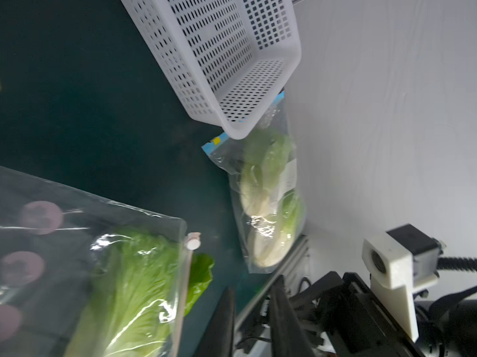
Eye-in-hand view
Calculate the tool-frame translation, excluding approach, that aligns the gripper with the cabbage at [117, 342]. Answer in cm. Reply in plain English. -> Relative to where the gripper currently aims, the cabbage at [117, 342] lies 12.7 centimeters left and 13.3 centimeters down.
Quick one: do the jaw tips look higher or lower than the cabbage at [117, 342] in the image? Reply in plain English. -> In the image, the jaw tips appear higher than the cabbage at [117, 342].
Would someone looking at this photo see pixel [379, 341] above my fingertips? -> No.
